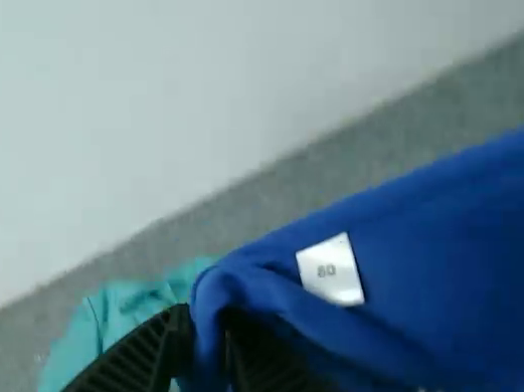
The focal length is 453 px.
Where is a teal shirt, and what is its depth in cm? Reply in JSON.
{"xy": [121, 313], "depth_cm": 43.9}
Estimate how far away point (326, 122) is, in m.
0.563
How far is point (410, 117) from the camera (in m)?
0.534
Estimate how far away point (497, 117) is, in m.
0.484
